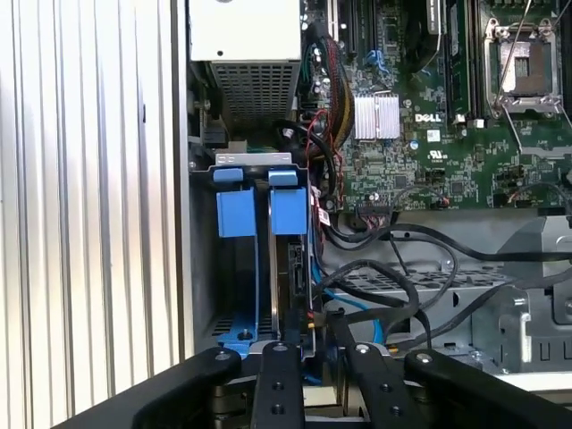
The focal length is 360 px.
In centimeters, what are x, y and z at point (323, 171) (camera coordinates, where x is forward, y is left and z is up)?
(30.7, -3.3, 4.2)

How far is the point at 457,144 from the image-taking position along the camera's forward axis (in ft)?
1.166

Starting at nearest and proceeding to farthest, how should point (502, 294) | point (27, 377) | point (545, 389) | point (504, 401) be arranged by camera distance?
point (504, 401)
point (545, 389)
point (502, 294)
point (27, 377)

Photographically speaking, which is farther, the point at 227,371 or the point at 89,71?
the point at 89,71

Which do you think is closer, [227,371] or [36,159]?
[227,371]

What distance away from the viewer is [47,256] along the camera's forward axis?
0.337 meters

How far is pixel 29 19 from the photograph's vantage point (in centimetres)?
34.3

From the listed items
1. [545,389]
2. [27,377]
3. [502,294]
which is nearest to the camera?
[545,389]

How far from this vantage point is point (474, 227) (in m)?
0.367

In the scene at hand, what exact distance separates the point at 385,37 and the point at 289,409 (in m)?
0.368

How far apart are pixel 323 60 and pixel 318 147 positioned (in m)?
0.069

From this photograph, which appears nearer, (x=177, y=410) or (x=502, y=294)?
(x=177, y=410)

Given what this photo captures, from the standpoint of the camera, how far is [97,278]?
0.341 metres

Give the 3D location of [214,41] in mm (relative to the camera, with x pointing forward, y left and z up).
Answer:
(196, 39, 99)

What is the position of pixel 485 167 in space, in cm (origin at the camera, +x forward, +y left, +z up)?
(35.8, -20.4, 5.3)

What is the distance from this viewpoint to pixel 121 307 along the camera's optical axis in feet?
1.123

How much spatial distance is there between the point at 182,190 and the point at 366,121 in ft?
0.712

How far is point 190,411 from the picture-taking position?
0.301 ft

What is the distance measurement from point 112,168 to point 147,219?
2.41 inches

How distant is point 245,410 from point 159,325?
274 millimetres

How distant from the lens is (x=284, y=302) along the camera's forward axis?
0.206m

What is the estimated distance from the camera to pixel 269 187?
214 mm

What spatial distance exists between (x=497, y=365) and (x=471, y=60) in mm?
274
